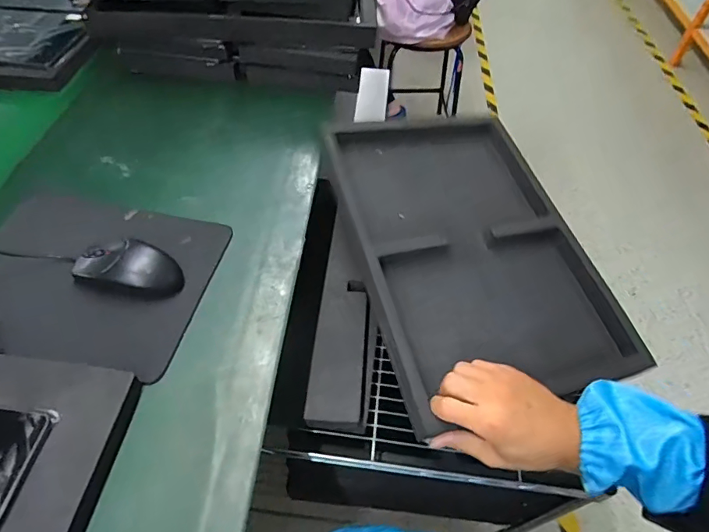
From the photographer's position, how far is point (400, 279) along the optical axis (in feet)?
1.843

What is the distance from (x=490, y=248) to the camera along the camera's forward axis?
596 mm

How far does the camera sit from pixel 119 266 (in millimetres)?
476

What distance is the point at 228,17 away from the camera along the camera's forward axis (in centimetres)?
67.2

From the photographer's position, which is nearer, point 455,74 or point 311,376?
point 311,376

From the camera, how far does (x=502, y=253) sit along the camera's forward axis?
59.4cm

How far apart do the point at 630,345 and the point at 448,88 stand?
4.216 ft

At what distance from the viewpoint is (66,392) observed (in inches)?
15.20

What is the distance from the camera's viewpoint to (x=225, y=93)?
71.2 cm

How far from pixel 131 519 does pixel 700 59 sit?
8.524ft

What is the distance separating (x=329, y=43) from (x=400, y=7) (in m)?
0.793

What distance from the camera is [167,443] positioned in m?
0.390

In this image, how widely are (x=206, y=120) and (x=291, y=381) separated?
0.397 m

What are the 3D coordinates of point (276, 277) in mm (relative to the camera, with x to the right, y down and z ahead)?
(-88, 13, 513)

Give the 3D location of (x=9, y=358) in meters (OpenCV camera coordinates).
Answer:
(-0.304, 0.082, 0.401)

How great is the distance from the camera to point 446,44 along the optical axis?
1447 millimetres

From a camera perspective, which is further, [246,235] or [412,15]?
[412,15]

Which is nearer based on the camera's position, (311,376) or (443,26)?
(311,376)

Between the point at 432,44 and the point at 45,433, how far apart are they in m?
1.456

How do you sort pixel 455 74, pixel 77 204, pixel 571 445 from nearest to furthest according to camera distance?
pixel 571 445, pixel 77 204, pixel 455 74

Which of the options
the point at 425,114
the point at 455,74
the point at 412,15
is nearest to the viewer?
the point at 412,15

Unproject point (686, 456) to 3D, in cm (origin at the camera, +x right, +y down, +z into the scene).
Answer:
(27.2, 15.6, 37.1)

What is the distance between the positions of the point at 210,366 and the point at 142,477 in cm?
10.7
